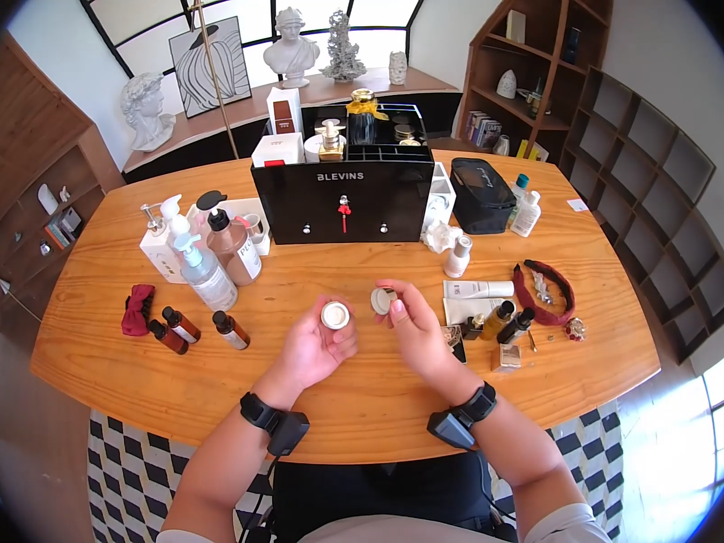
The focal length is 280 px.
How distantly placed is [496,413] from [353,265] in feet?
1.188

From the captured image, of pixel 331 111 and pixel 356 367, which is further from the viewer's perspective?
pixel 331 111

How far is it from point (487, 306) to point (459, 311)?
5.0 centimetres

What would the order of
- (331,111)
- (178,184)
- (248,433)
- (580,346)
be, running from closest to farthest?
(248,433) < (580,346) < (331,111) < (178,184)

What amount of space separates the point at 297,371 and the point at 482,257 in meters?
0.424

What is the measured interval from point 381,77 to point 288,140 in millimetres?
2113

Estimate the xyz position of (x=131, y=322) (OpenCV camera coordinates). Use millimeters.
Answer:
(-457, 103, 406)

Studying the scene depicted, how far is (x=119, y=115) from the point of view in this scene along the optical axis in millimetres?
1032

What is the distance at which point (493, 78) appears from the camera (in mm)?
1739

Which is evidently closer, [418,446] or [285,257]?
[418,446]

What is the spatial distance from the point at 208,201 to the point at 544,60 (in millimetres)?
2412

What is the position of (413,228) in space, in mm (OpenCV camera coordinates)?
(113, -94, 595)

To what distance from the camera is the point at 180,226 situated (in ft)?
1.285

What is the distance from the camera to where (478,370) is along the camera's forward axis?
1.341 ft

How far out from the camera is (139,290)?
1.469 feet

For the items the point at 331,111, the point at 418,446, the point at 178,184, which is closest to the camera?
the point at 418,446

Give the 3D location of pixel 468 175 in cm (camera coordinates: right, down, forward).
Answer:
(23.5, -21.2, 55.7)

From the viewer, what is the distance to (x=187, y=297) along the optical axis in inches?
19.39

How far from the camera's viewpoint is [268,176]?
64.6cm

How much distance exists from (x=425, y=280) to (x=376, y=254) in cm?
11.0

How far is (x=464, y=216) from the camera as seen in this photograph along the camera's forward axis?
1.893 feet

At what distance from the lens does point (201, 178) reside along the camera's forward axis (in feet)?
2.355

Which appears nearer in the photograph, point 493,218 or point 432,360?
point 432,360
